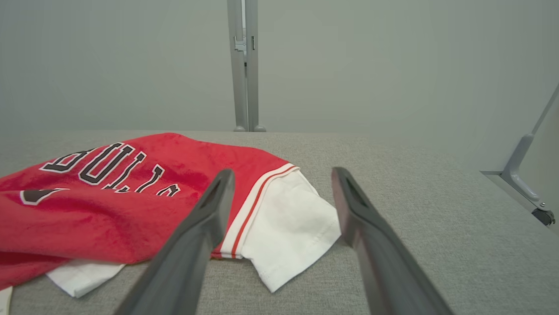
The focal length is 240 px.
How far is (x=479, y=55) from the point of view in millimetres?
702

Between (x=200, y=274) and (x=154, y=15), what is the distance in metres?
0.747

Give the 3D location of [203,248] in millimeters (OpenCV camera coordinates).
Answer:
(-23, 28, 74)

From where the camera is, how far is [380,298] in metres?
0.061

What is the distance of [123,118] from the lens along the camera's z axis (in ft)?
2.488

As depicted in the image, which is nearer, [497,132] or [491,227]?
[491,227]

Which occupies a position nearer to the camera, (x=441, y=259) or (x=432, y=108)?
(x=441, y=259)

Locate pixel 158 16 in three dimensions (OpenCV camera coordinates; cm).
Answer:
(-31.7, -36.9, 62.2)

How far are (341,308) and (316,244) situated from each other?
0.180ft

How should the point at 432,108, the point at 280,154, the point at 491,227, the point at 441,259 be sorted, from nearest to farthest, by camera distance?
the point at 441,259
the point at 491,227
the point at 280,154
the point at 432,108

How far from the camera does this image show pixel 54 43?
2.098 ft

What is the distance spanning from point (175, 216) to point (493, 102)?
97.9cm

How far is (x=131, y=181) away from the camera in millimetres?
277

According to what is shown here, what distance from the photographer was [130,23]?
62.6 cm

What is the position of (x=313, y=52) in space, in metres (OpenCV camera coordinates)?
(0.097, -0.295, 0.692)

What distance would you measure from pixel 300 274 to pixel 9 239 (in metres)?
0.240

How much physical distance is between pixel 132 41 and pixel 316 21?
0.503 metres

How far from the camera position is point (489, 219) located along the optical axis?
28.7 centimetres

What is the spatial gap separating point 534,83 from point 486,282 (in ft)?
2.870

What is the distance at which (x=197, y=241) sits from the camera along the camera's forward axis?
7.3 centimetres

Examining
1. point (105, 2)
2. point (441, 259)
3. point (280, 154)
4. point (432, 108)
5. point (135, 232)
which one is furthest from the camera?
point (432, 108)

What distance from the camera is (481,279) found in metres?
0.217

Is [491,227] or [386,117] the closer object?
[491,227]
